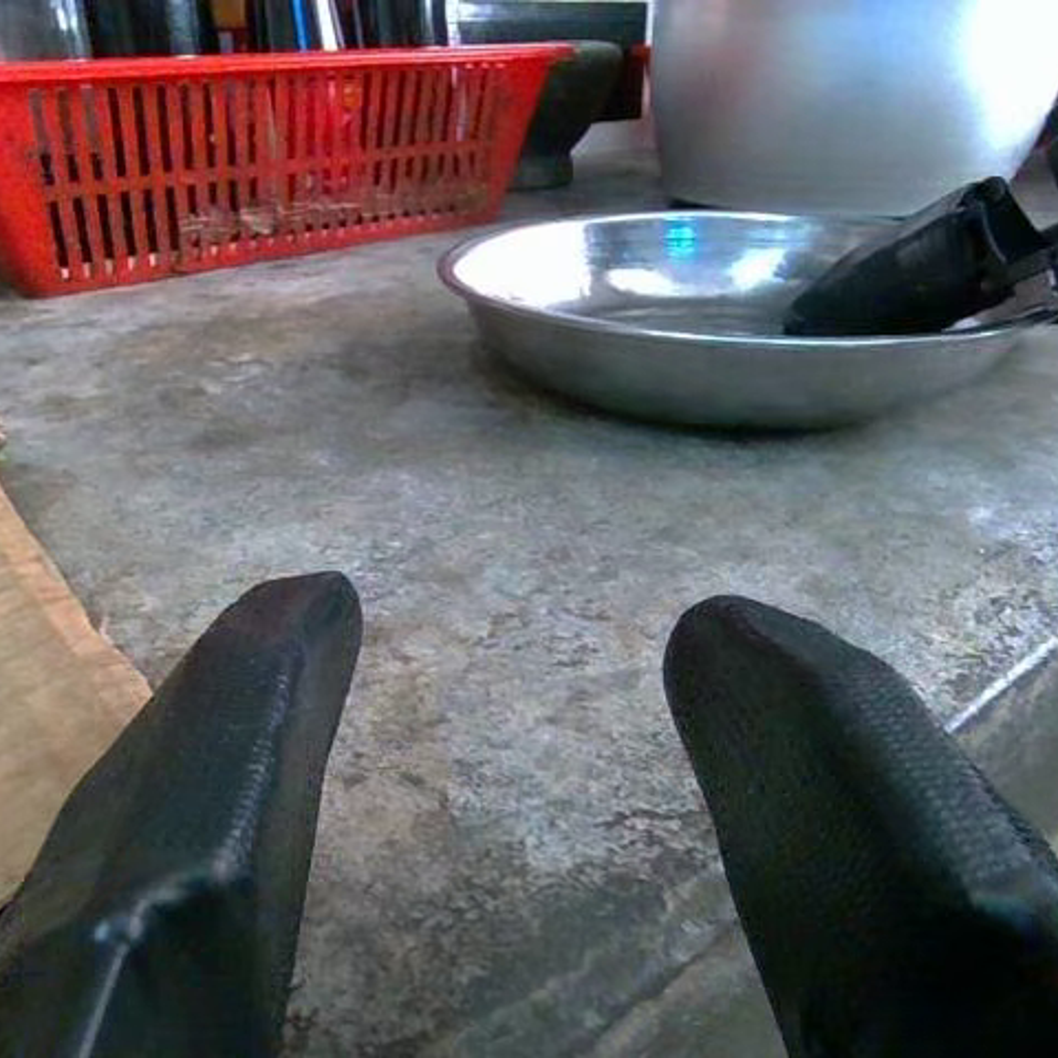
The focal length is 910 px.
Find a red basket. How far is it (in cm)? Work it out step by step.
Location: (106, 170)
Endpoints: (200, 59), (207, 268)
Span in pixels = sqrt((207 - 200)^2 + (268 - 59)^2) = 209 px
Physical span ≈ 8.5 cm
Distance from the camera = focal length * physical span / span in pixels = 910 * 8.5 / 209 = 37.0 cm
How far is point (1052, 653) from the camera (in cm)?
14.8
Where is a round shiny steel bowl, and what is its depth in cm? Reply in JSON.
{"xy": [655, 292], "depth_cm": 31.0}
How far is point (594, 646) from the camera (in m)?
0.147
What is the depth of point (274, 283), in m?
0.375
